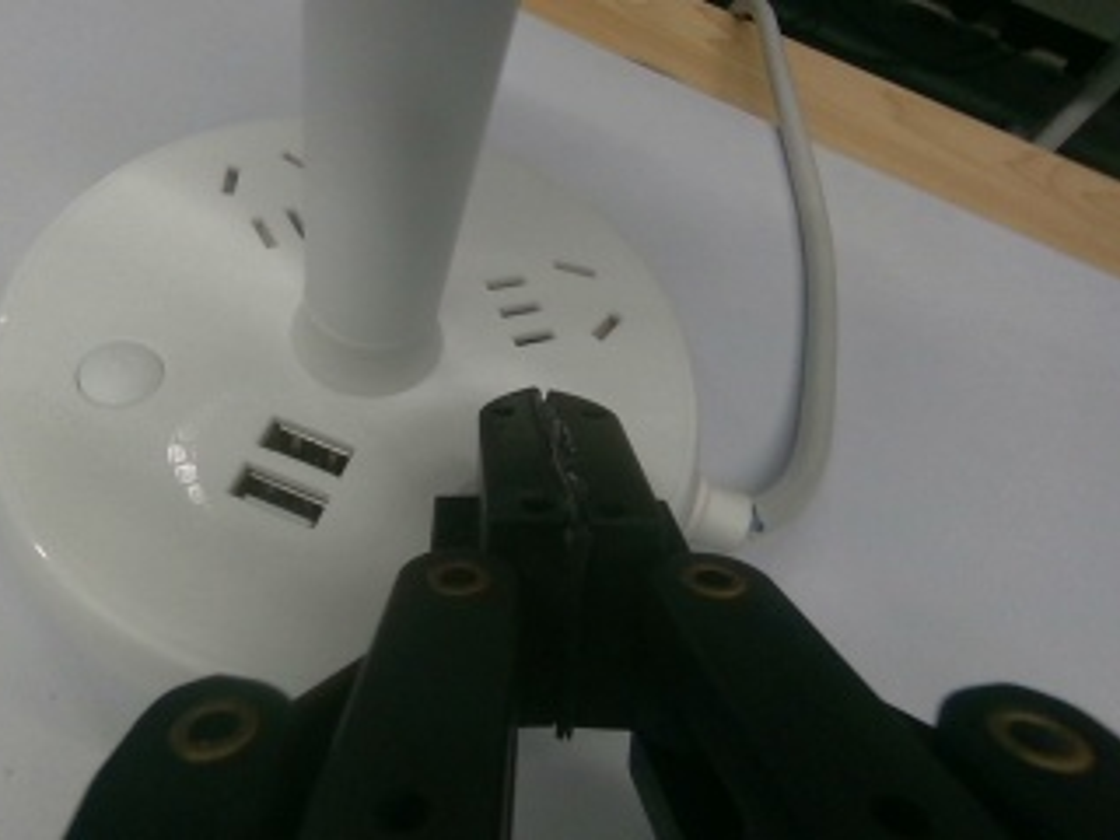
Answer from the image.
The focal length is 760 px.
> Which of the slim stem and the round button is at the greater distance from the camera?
Looks like the round button.
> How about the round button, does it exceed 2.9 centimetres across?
No.
